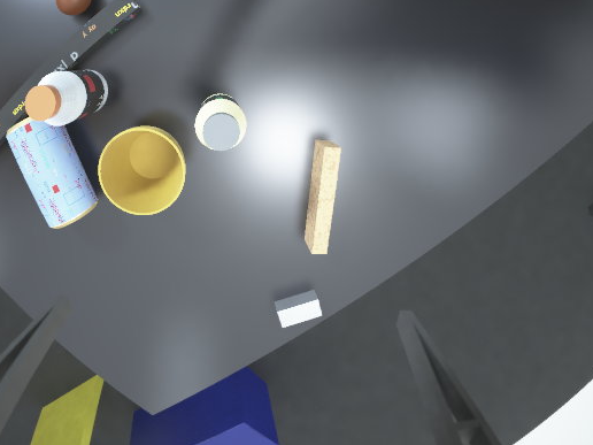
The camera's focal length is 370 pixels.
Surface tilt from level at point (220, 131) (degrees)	0 deg
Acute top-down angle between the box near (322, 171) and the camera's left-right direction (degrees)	85 deg
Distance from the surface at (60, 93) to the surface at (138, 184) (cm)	15.1 centimeters
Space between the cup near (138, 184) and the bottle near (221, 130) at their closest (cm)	2.3 centimeters
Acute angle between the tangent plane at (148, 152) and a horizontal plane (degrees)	0 deg
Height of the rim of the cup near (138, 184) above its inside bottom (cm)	7.2 centimeters
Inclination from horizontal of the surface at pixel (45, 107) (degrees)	0 deg
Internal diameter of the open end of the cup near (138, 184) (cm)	8.3 centimeters
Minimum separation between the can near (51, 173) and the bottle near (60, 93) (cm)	0.5 centimeters
